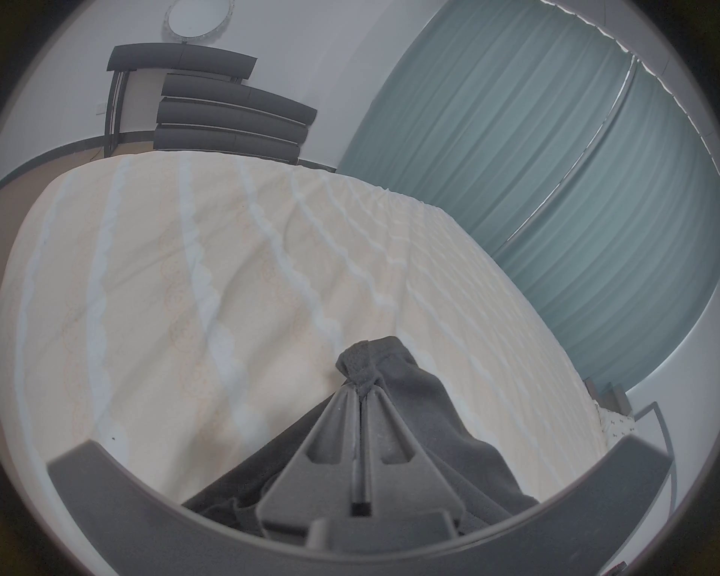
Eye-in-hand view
Range to the spot at (201, 277)? Answer in a sentence.
The picture puts the spot at (201, 277) at a depth of 10.8 cm.
does the spot at (276, 351) exceed 7 cm in distance from the camera
Yes
Distance of the spot at (259, 401) from the lens? Answer in a sentence.
The spot at (259, 401) lies at roughly 8.5 cm from the camera.
Could you figure out which of the spot at (216, 361) and the spot at (217, 183) is farther away? Answer in a sentence.
Checking the spot at (216, 361) against the spot at (217, 183), the farther from the camera turns out to be the spot at (217, 183).
